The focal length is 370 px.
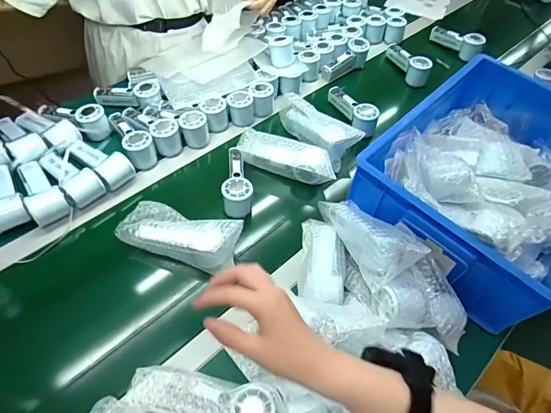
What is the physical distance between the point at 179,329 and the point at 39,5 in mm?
869

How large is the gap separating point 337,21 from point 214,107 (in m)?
0.534

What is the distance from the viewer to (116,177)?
2.288 ft

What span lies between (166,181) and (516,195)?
2.257 ft

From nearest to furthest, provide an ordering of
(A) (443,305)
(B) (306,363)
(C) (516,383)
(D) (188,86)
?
(B) (306,363) → (A) (443,305) → (D) (188,86) → (C) (516,383)

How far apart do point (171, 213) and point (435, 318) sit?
46.8cm

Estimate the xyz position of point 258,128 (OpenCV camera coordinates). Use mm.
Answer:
(-44, -196, 917)

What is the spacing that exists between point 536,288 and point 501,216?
102 millimetres

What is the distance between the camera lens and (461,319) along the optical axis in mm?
558

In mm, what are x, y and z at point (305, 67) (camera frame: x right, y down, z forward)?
(73, -336, 886)

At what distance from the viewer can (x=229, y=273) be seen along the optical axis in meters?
0.345

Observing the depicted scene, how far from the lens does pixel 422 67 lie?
0.950 m

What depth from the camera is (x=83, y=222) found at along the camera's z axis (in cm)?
68.2

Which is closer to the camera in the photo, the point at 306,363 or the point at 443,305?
the point at 306,363

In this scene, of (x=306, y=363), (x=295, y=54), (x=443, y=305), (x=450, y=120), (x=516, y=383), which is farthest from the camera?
(x=516, y=383)

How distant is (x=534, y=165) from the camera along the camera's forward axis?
67.5 cm

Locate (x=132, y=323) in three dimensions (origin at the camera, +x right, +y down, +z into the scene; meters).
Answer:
(-0.414, 0.338, 1.066)

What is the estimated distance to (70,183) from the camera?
0.686 m

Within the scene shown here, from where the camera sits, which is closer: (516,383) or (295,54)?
(295,54)

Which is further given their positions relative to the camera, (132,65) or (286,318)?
(132,65)

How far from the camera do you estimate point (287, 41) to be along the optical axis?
2.837 ft

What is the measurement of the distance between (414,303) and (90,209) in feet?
1.930

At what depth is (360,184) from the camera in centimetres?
62.5
